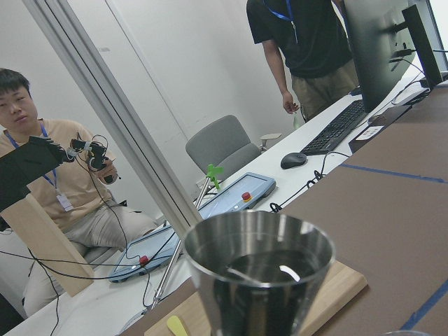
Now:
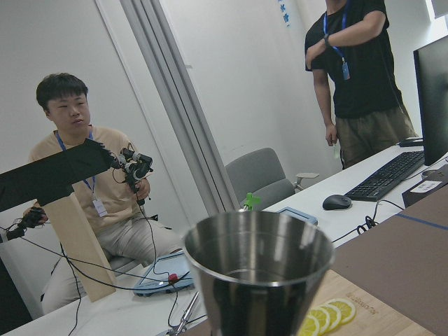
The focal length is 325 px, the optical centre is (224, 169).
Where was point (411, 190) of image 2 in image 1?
[357, 138]
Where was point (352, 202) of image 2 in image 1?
[307, 158]
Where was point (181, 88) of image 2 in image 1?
[98, 75]
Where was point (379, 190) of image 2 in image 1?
[331, 142]
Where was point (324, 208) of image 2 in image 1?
[282, 167]
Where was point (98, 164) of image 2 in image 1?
[48, 161]
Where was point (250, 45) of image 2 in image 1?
[196, 10]
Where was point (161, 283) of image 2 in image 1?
[133, 267]
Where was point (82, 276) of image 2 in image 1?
[56, 274]
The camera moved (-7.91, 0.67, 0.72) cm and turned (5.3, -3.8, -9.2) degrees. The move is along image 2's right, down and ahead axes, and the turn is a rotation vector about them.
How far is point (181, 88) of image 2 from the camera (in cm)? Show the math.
In image 1: (98, 75)
Lens distortion: small
Corrected for the turn = (98, 75) rotated by (-5.3, 3.8, 9.2) degrees = (138, 92)
Parallax in x = 138 - 181 = -43 px
Pixels from centre = 138 - 224 = -86 px
Depth = (focal length * move right - pixels from centre * move ahead) / parallax = (325 * (-7.91) - (-86) * 0.72) / (-43) = (-2570.75 - (-61.92)) / (-43) = -2508.83 / (-43) = 58.3 cm
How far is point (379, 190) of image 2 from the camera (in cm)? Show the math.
In image 1: (331, 142)
Lens distortion: small
Corrected for the turn = (331, 142) rotated by (-5.3, 3.8, 9.2) degrees = (356, 191)
Parallax in x = 356 - 379 = -23 px
Pixels from centre = 356 - 224 = 132 px
Depth = (focal length * move right - pixels from centre * move ahead) / parallax = (325 * (-7.91) - 132 * 0.72) / (-23) = (-2570.75 - 95.04) / (-23) = -2665.79 / (-23) = 115.9 cm
